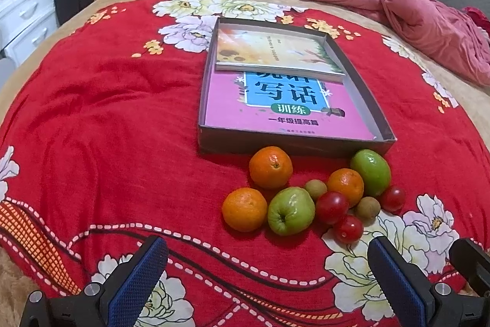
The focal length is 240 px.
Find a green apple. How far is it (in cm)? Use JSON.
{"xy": [290, 208], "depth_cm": 19.5}
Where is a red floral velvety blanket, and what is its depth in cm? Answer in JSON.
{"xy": [95, 164], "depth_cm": 19.8}
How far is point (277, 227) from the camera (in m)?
0.19
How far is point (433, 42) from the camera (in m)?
0.57
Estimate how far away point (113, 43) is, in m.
0.31
